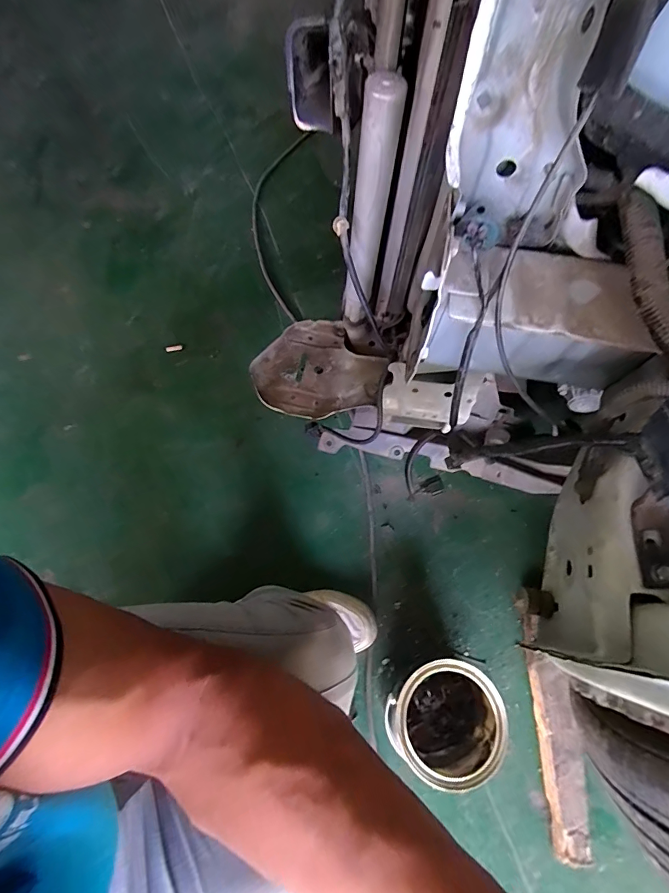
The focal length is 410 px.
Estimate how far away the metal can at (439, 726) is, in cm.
66.4
